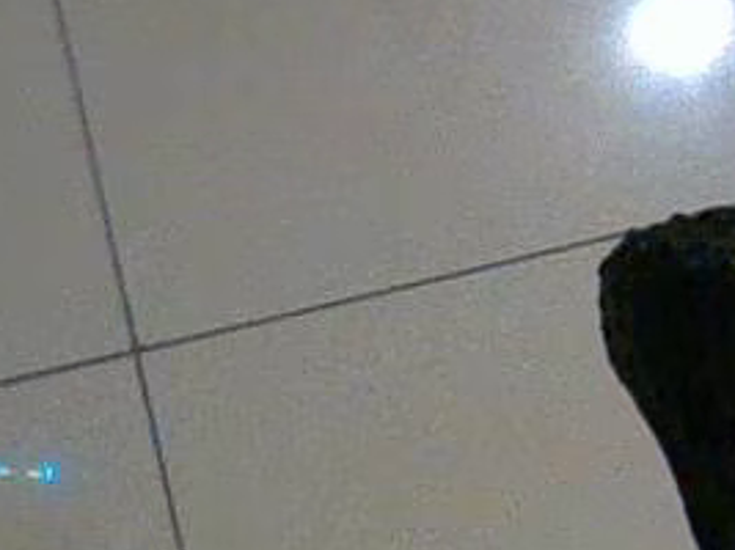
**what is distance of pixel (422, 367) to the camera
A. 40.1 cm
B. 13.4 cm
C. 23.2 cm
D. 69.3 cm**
D

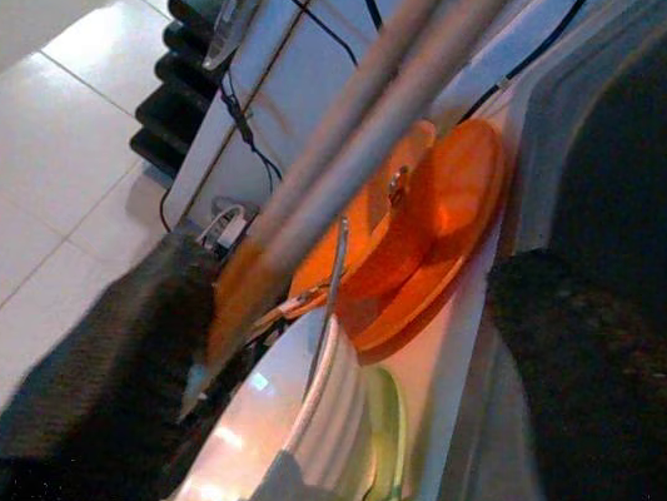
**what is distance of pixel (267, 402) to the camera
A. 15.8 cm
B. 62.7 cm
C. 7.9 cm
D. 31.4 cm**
D

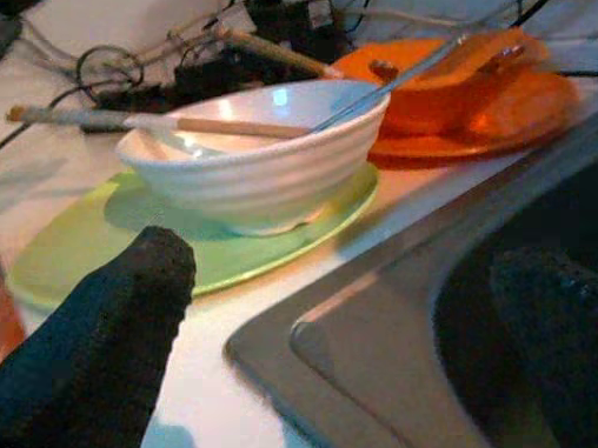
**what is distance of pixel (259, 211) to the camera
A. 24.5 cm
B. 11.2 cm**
A

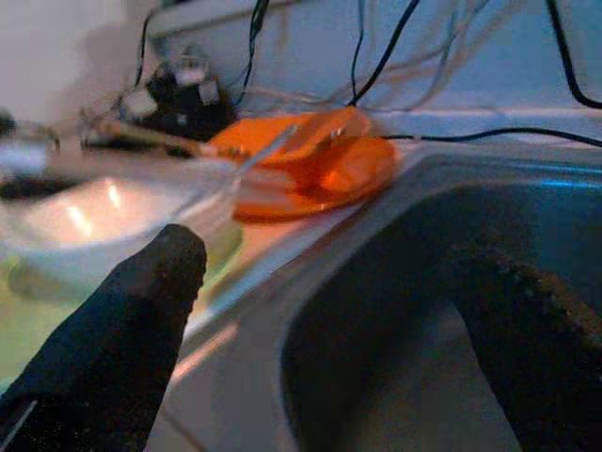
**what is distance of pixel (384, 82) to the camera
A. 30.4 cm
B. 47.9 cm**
B

